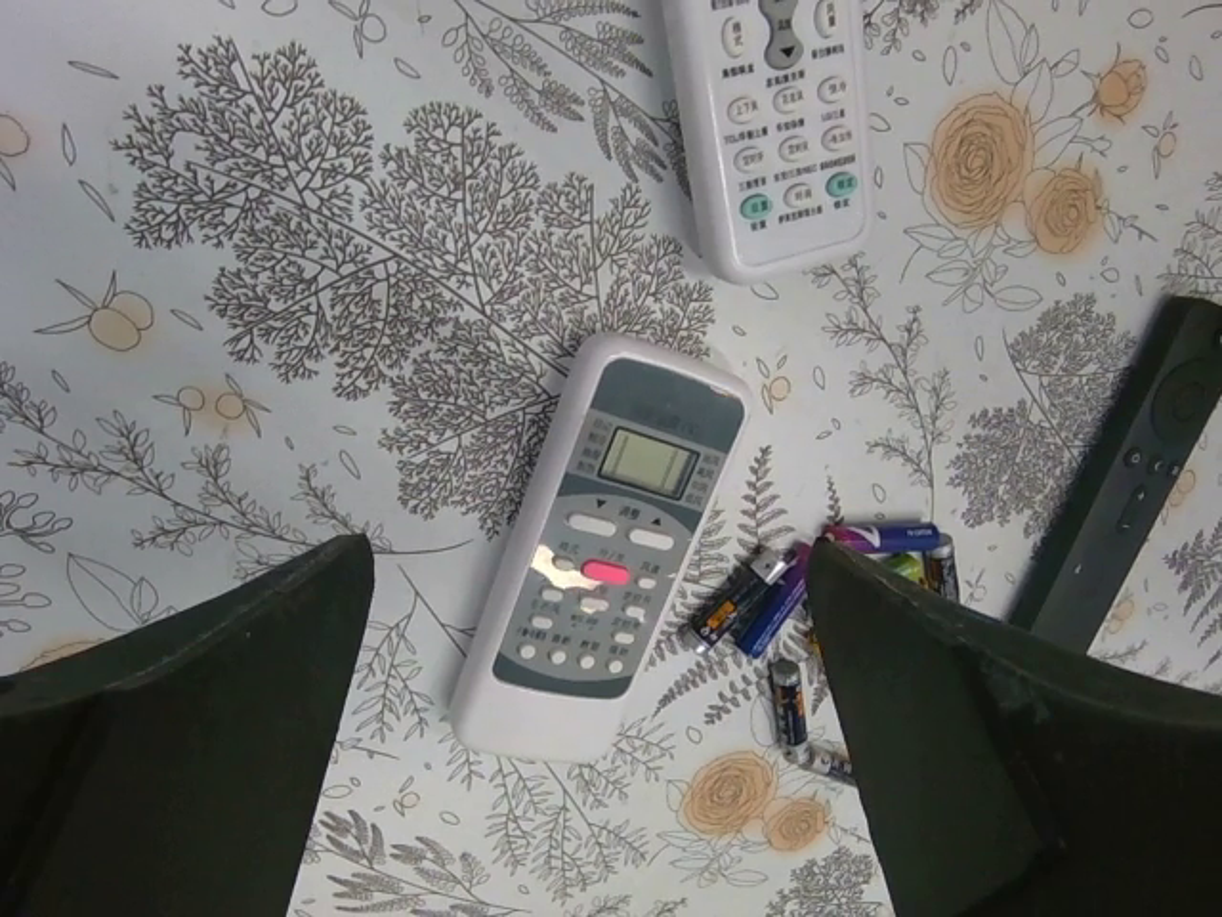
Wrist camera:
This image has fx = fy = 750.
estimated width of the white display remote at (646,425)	51 mm
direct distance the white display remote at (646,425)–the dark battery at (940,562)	136 mm
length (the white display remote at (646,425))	132 mm
